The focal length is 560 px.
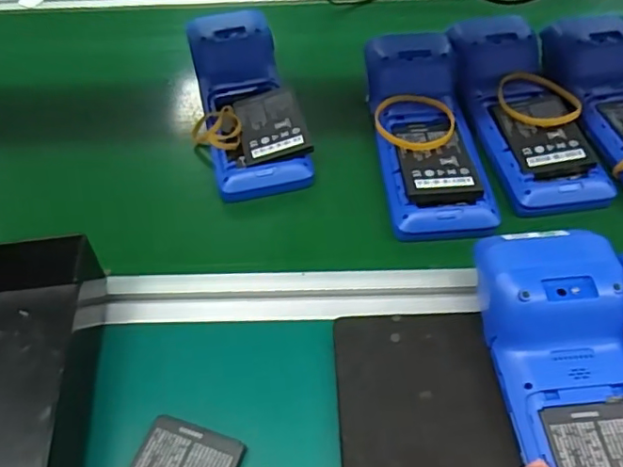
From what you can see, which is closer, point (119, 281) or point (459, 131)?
point (119, 281)

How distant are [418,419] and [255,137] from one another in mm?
267

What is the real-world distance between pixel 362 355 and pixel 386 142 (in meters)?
0.198

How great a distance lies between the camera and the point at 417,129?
1.603ft

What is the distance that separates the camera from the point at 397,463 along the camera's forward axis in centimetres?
31.6

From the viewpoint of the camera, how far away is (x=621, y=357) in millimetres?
329

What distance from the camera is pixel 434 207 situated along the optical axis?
438 millimetres

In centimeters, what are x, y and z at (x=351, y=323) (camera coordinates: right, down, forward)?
(2.7, 6.0, 37.5)

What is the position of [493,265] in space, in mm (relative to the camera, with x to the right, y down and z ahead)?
(111, 20, 342)

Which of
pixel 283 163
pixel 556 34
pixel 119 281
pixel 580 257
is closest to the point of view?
pixel 580 257

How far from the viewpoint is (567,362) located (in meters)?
0.324

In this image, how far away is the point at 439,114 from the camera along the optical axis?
496 mm

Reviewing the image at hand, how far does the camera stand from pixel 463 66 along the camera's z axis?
20.29 inches

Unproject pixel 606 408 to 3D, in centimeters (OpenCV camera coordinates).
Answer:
(16.3, 9.6, 31.1)

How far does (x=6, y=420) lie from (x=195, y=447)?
123 mm

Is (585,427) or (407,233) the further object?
(407,233)

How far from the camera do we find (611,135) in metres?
0.479

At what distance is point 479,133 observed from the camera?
49.1 cm

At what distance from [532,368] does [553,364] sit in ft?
0.040

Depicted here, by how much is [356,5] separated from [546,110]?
0.951ft

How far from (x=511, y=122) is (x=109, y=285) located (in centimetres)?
35.7

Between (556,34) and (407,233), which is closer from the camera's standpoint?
(407,233)

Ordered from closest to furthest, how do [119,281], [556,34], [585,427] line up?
[585,427] → [119,281] → [556,34]
